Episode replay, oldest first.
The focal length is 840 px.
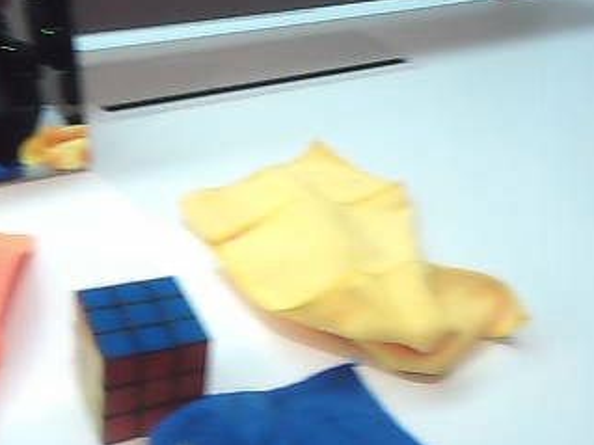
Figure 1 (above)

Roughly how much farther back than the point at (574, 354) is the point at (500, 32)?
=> approx. 54.2 centimeters
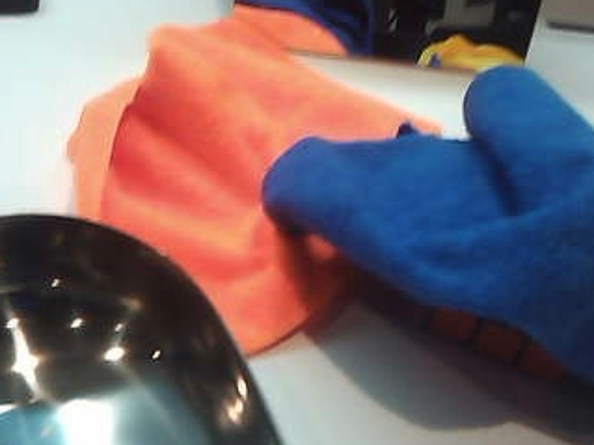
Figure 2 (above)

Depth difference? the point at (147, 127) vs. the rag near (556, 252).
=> approx. 11.0 centimeters
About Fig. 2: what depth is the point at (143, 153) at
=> approx. 38.0 centimeters
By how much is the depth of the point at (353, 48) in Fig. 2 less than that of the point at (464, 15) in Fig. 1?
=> 57.7 centimeters
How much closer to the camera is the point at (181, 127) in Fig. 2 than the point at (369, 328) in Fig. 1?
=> 10.4 centimeters
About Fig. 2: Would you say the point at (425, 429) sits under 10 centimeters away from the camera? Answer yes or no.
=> no
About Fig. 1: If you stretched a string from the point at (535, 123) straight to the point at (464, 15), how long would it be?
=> approx. 32.1 centimeters
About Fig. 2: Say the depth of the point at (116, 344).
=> approx. 26.5 centimeters
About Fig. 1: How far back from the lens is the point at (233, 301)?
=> approx. 53.7 centimeters
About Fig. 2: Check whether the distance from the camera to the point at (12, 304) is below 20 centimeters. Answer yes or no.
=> no
